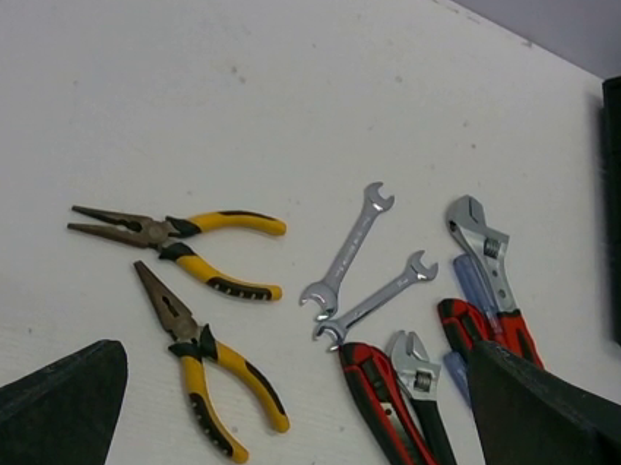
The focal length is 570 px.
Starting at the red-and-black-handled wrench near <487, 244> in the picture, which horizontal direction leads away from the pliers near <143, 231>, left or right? Right
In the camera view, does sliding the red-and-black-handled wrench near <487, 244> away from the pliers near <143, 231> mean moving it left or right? Right
